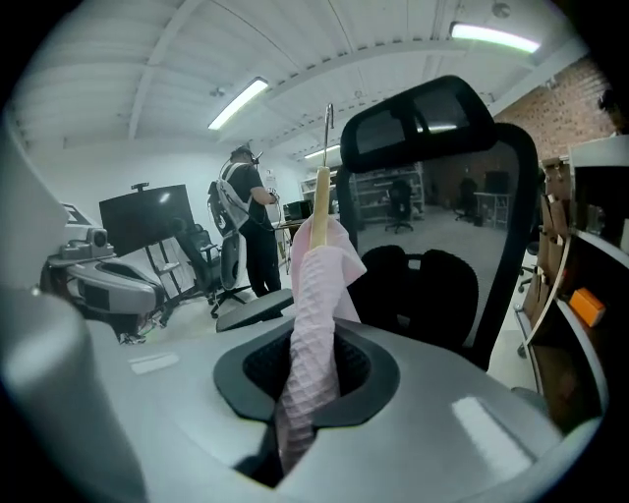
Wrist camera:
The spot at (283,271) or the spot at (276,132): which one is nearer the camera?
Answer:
It's the spot at (283,271).
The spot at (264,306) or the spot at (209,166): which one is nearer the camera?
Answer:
It's the spot at (264,306).
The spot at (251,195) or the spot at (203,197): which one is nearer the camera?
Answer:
It's the spot at (251,195).
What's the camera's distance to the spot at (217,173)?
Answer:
8.4ft.
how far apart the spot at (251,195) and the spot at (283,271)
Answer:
About 5.2ft.
